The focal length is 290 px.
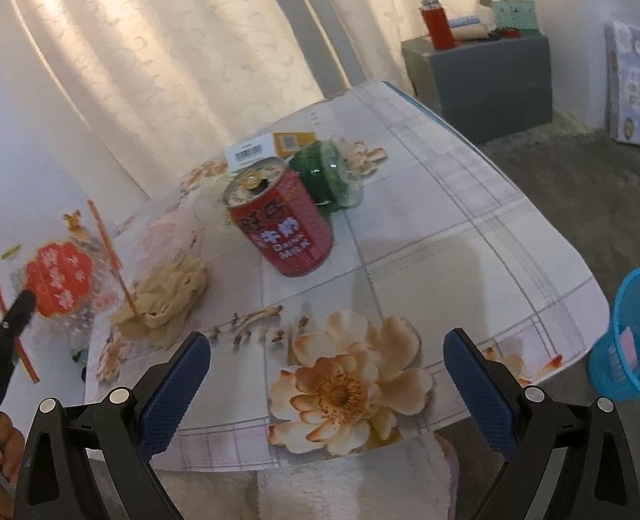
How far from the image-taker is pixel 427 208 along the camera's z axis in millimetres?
244

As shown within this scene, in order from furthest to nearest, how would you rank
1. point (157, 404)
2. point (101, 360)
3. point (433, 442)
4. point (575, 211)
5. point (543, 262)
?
point (575, 211)
point (101, 360)
point (543, 262)
point (433, 442)
point (157, 404)

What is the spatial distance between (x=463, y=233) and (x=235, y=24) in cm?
108.2

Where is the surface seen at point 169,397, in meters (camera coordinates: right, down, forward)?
(-0.047, 0.042, 0.074)

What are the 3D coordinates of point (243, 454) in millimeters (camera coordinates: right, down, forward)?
(-56, 140, 171)

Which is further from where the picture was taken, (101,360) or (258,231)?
(101,360)

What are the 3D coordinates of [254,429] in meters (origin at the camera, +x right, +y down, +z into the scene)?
(-0.048, 0.122, 0.182)

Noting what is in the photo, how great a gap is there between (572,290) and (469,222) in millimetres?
102

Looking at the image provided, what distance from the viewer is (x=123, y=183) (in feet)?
3.831

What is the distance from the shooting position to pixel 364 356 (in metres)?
0.187

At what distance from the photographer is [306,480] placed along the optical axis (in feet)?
0.477

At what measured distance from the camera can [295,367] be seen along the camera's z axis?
0.203 m

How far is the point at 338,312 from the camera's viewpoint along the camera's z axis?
0.218 m

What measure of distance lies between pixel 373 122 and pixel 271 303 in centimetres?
29.1

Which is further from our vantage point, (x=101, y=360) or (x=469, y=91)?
(x=469, y=91)

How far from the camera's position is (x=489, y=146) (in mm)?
921

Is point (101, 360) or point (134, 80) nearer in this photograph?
point (101, 360)

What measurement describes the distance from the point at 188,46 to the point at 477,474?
150.8 centimetres

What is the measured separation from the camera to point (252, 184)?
0.225 metres

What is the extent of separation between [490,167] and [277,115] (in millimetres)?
995

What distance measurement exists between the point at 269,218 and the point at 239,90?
99.8 cm

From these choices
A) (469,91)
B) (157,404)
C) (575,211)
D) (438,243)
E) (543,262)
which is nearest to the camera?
(157,404)

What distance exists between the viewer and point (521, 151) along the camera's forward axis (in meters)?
0.833
